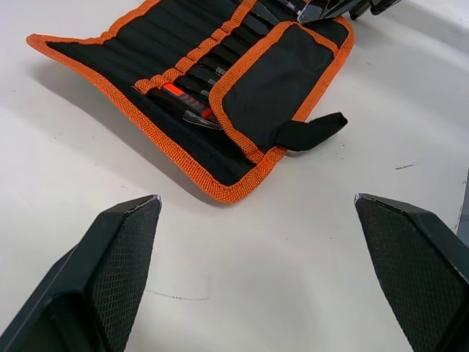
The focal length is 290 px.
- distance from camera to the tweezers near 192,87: 18.9 centimeters
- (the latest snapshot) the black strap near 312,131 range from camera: 18.3 centimeters
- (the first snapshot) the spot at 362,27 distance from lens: 29.3 centimeters
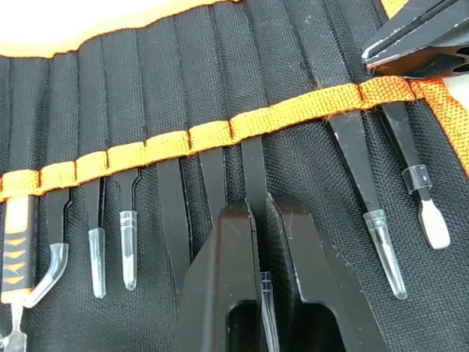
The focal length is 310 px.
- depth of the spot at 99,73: 12.7 centimeters
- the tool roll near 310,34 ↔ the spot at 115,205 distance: 9.3 centimeters
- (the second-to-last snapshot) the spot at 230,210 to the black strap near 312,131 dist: 7.3 centimeters
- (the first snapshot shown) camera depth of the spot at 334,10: 24.5 centimeters
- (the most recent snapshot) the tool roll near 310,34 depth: 11.1 centimeters
